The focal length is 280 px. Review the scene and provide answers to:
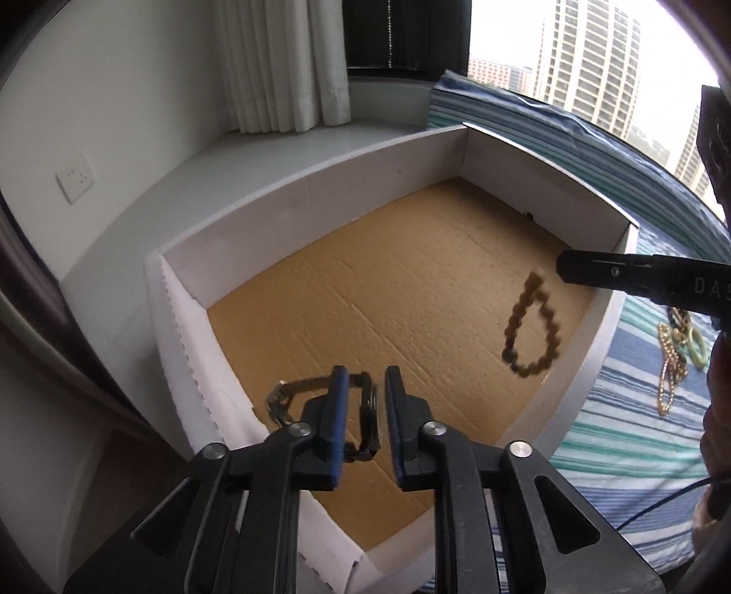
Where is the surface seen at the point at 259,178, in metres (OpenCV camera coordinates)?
(-0.198, -0.236, 0.473)

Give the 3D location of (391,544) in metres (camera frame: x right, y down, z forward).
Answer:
(0.019, 0.169, 0.143)

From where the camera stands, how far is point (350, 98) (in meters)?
0.599

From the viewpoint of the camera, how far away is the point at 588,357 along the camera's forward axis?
13.4 cm

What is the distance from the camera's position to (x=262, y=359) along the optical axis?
250 mm

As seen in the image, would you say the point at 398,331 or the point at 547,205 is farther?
the point at 547,205

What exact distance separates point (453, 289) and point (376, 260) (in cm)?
9.2

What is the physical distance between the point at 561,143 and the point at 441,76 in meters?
0.326

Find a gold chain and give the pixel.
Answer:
[667,366]

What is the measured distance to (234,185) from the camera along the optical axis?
1.534 feet

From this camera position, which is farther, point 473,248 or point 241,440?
point 473,248

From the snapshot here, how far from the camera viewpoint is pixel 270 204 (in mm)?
261

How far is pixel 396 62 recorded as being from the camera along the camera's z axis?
58.1 centimetres

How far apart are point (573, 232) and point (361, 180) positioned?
308 millimetres

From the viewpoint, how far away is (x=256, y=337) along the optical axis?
264mm

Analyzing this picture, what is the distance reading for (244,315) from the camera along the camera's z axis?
0.916 ft

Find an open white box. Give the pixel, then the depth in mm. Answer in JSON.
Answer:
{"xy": [320, 183], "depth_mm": 284}

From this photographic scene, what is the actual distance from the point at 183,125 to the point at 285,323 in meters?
0.701

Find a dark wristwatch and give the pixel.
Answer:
[370,411]

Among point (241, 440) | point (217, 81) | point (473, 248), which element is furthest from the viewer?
point (217, 81)

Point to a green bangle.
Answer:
(697, 347)

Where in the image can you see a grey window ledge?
(274, 151)
